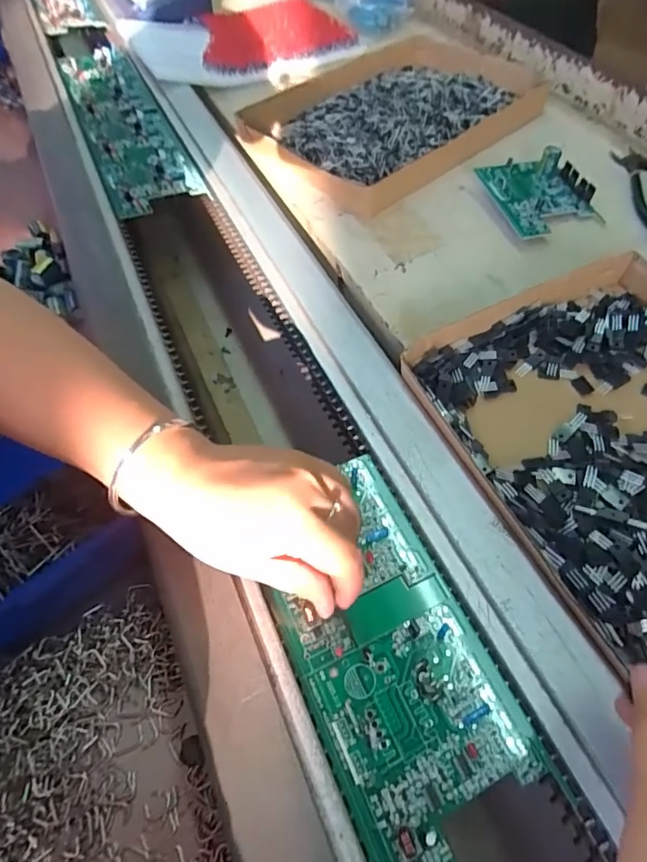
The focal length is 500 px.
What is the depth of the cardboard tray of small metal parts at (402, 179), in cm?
60.7
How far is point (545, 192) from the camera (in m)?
0.480
